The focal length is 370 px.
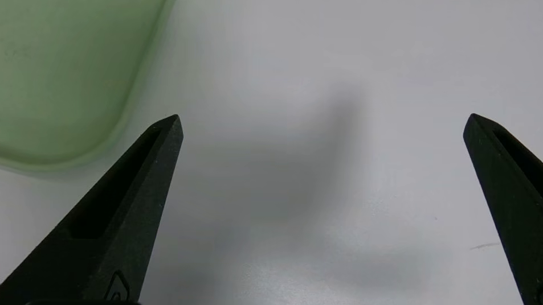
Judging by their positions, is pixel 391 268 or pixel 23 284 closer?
pixel 23 284

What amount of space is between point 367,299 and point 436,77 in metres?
0.13

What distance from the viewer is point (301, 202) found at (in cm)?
18.6

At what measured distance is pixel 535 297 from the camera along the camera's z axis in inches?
3.09

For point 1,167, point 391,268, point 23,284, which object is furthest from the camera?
point 391,268

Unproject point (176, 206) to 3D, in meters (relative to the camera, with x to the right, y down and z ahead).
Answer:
(-0.044, 0.025, 0.177)

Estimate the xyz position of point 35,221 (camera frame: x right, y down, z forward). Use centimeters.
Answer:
(-10.3, 3.0, 16.7)

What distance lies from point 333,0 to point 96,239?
180 mm

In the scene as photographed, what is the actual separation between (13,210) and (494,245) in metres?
0.24

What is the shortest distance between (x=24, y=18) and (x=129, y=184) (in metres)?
0.14

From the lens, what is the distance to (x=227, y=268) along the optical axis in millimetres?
176

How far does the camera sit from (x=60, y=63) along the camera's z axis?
175mm

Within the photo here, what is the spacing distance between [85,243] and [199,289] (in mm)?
111

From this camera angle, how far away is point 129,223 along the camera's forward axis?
82 mm

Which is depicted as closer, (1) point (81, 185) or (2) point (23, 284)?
(2) point (23, 284)

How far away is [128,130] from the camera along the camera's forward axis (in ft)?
0.58

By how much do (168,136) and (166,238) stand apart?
8.2 centimetres

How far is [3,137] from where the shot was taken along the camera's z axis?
0.550 feet

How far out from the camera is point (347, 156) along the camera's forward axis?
19.3 cm

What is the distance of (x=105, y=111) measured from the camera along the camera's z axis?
17.6cm

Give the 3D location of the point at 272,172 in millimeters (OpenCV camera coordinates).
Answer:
(1, 10, 186)

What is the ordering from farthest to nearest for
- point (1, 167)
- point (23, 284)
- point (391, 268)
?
point (391, 268)
point (1, 167)
point (23, 284)

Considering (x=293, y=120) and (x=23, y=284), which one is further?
(x=293, y=120)
